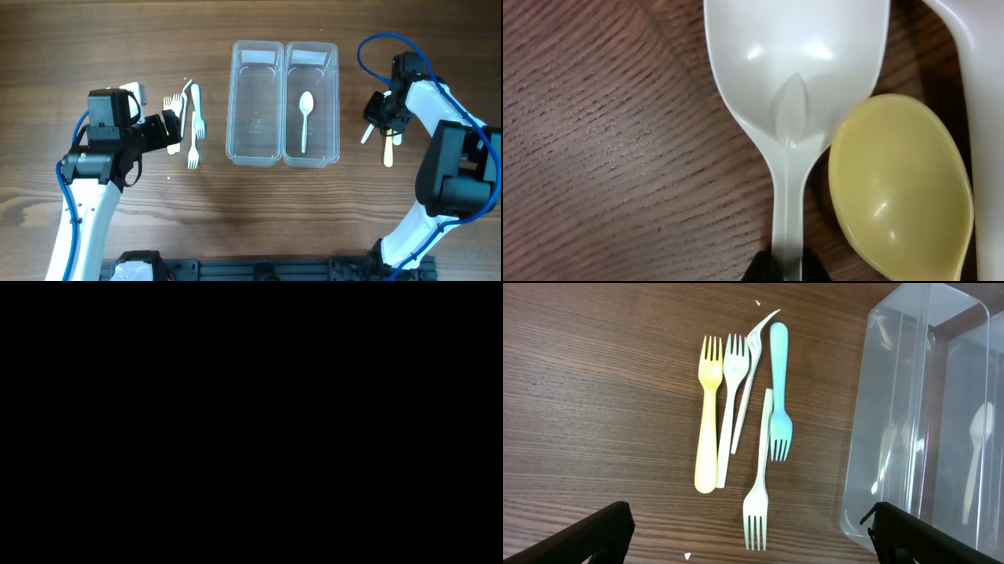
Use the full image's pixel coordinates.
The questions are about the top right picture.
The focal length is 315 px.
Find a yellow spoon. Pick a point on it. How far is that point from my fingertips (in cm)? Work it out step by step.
Where the fingertips would meet: pixel (786, 266), depth: about 9.5 cm
Yellow spoon: pixel (900, 191), depth: about 7.5 cm
Ahead = object depth - fingertip depth = 7.5 - 9.5 = -2.0 cm
Right of the fingertips: about 2.8 cm
Down from the fingertips: about -2.5 cm
Straight-line distance = sqrt(ahead^2 + right^2 + down^2) = sqrt((-2.0)^2 + 2.8^2 + (-2.5)^2) = 4.3 cm
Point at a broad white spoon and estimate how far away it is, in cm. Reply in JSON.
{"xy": [794, 66], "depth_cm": 7.4}
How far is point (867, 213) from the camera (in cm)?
7.7
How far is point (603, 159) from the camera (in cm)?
9.0
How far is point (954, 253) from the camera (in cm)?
7.9
